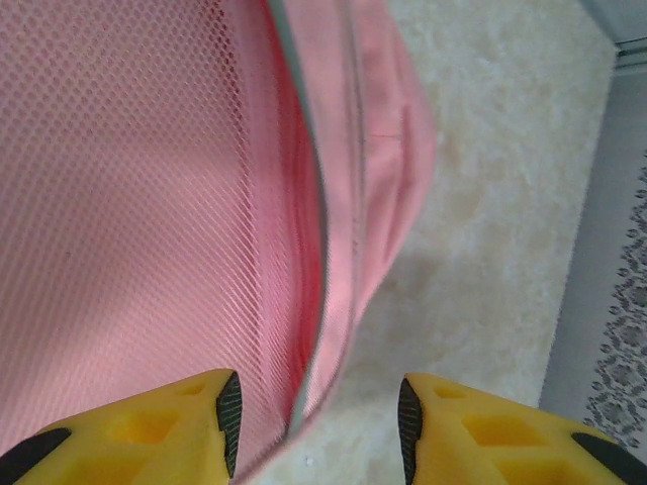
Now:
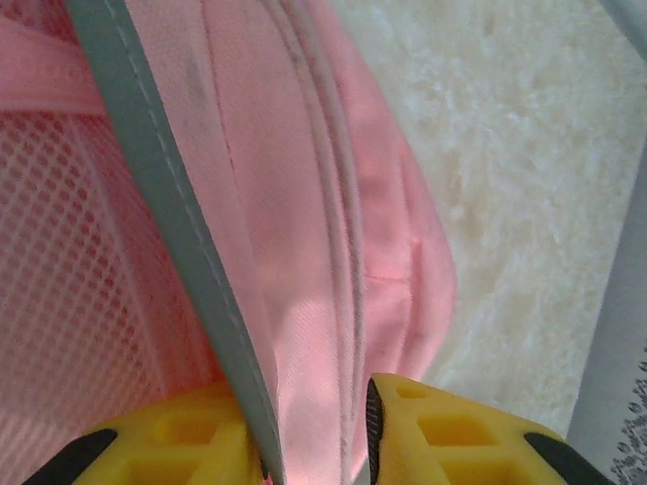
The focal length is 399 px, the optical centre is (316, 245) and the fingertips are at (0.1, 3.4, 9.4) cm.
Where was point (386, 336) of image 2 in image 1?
[383, 188]
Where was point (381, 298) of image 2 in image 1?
[379, 154]
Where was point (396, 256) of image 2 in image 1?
[390, 115]
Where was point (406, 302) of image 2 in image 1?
[398, 157]
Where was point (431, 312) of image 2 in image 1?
[418, 163]
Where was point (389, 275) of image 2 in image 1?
[385, 132]
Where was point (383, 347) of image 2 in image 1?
[381, 197]
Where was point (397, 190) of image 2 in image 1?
[389, 59]
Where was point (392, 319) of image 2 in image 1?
[388, 173]
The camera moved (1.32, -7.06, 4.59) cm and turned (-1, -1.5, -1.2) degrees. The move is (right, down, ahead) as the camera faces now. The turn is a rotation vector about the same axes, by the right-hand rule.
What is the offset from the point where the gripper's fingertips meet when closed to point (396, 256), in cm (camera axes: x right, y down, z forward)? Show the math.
Match in image 1: (390, 115)
Lens distortion: small
Without the rotation = (390, 115) rotated by (1, 1.5, 1.2) degrees = (404, 108)
Disparity in y = 108 − 256 = -148 px
Pixels from centre = 108 − 245 = -137 px
Depth = (focal length × move down − pixels from centre × move ahead) / disparity = (399 × (-7.06) − (-137) × 4.59) / (-148) = (-2816.94 − (-628.83)) / (-148) = -2188.11 / (-148) = 14.8 cm
Right of the camera = (x − centre x) × depth / focal length = (396 − 316) × 14.8 / 399 = 3.0 cm
Down from the camera = (y − centre y) × depth / focal length = (256 − 245) × 14.8 / 399 = 0.4 cm
From the fingertips = (right, down, depth) − fingertips = (3.0, 0.4, 14.8) − (0.1, 3.4, 9.4) = (2.9, -3.0, 5.4) cm
If I closed now, would that point be between the fingertips? no
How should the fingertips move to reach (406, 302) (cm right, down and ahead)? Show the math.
Match in image 1: (398, 157)
Lens distortion: small
Without the rotation = (398, 157) rotated by (1, 1.5, 1.2) degrees = (411, 151)
Disparity in y = 151 − 302 = -151 px
Pixels from centre = 151 − 245 = -94 px
Depth = (focal length × move down − pixels from centre × move ahead) / disparity = (399 × (-7.06) − (-94) × 4.59) / (-151) = (-2816.94 − (-431.46)) / (-151) = -2385.48 / (-151) = 15.8 cm
Right of the camera = (x − centre x) × depth / focal length = (406 − 316) × 15.8 / 399 = 3.6 cm
Down from the camera = (y − centre y) × depth / focal length = (302 − 245) × 15.8 / 399 = 2.3 cm
From the fingertips = (right, down, depth) − fingertips = (3.6, 2.3, 15.8) − (0.1, 3.4, 9.4) = (3.5, -1.1, 6.4) cm
If I closed now, would that point be between the fingertips? no
